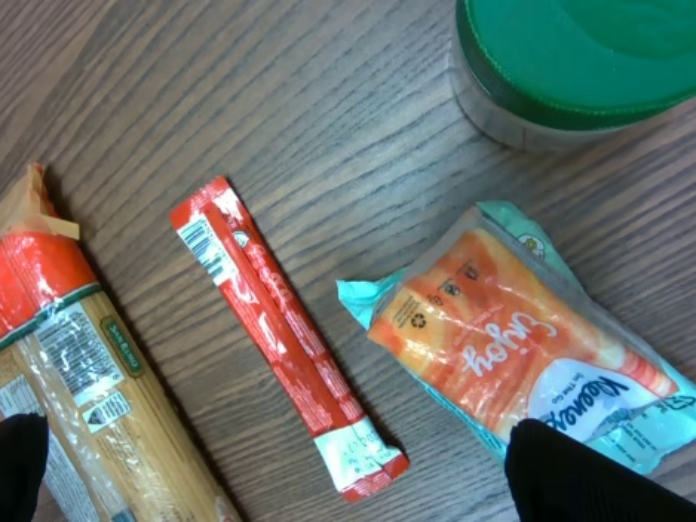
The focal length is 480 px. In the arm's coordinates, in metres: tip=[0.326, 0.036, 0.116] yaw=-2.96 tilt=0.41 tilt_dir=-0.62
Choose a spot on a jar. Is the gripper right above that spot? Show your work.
Jar: pixel (604, 67)
Where the gripper would land: (355, 316)
Error right in the picture: about 0.062 m
Error up in the picture: about 0.076 m
Picture right, in the arm's axes = (cos(yaw), sin(yaw)) = (cos(-2.96), sin(-2.96)) = (-0.984, -0.181)
Picture up, in the arm's axes = (-sin(yaw), cos(yaw)) = (0.181, -0.984)
Move = error right * picture right + error up * picture up = 0.062 * (-0.984, -0.181) + 0.076 * (0.181, -0.984) = (-0.047, -0.086) m
New position = tip + move = (0.326, 0.036) + (-0.047, -0.086) = (0.279, -0.050) m
Distance to move = sqrt((-0.047)^2 + (-0.086)^2) = 0.098 m
Lined up (within 0.02 m)? 0.098 >= 0.02, so no
